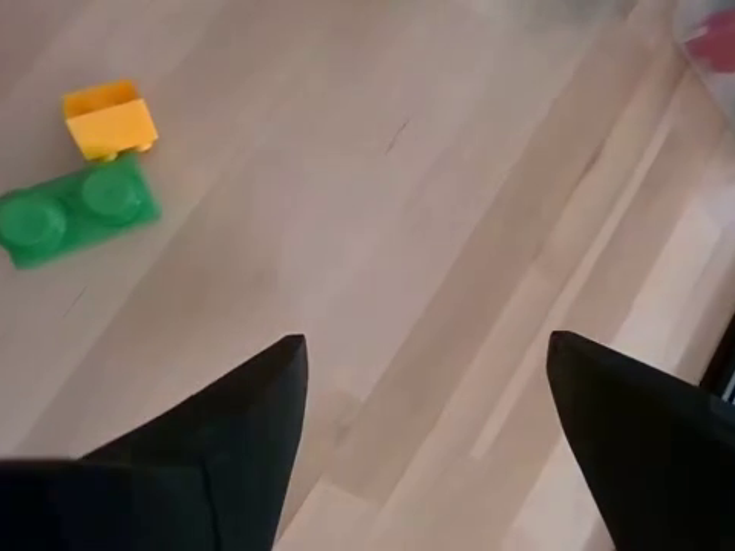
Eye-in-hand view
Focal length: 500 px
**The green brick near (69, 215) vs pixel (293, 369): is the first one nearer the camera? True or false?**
False

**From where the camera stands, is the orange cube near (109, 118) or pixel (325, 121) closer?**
The orange cube near (109, 118), by the look of it.

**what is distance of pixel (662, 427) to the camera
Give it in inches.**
Depth: 2.7 inches.

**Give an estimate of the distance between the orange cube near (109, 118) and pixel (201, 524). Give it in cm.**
approx 19.9 centimeters

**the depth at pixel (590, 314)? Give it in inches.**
13.8 inches from the camera.

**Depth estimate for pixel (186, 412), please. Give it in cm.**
The depth is 7.1 centimeters.

